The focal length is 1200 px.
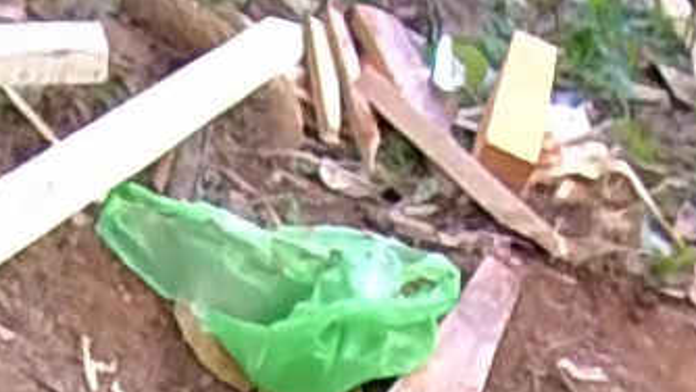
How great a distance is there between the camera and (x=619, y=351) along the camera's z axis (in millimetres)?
978

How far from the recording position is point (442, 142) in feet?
3.732

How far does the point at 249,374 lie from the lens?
82.3 cm

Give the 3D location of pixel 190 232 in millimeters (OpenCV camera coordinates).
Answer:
(-114, 26, 873)

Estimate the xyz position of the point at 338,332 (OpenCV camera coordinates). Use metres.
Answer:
(-0.006, 0.089, 0.796)

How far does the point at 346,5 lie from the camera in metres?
1.385

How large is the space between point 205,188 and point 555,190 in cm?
39.4

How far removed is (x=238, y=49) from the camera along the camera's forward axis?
807mm

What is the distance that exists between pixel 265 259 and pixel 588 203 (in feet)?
1.343

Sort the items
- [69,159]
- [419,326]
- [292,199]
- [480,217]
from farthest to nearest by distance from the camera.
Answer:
[480,217] > [292,199] > [419,326] > [69,159]

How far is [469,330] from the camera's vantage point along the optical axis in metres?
0.906

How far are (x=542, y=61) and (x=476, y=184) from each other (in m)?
0.306

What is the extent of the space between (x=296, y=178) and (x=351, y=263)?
16.8 cm

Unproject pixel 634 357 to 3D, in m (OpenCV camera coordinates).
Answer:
(0.234, 0.131, 0.980)

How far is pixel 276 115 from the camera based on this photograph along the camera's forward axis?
1012 mm

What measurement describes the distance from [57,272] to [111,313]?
0.045m

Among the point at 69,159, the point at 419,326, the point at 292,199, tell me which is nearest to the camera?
the point at 69,159

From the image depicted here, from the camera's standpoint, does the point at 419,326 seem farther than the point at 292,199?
No

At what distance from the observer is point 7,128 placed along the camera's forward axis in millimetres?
858

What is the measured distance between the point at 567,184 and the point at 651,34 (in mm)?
676

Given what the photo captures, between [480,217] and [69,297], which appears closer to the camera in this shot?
[69,297]

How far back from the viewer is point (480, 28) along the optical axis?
1504 mm

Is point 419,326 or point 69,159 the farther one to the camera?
point 419,326
